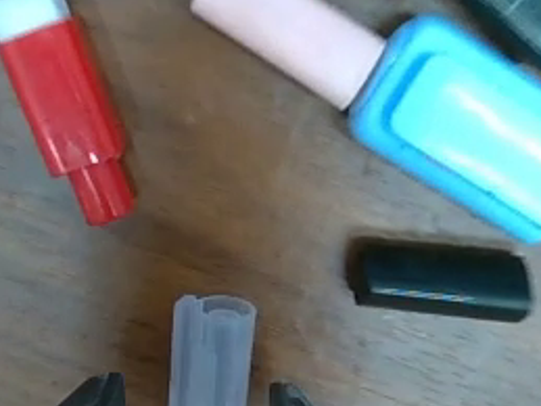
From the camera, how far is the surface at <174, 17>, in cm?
The depth is 14.0 centimetres.

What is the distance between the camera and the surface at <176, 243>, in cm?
It's about 15.1 centimetres away.

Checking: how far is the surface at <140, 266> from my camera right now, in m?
The surface at <140, 266> sits about 0.151 metres away.

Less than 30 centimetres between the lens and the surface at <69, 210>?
Yes.

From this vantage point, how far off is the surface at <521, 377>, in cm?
It's 16.0 centimetres away.

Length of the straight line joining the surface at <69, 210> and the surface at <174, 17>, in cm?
~3.9 centimetres

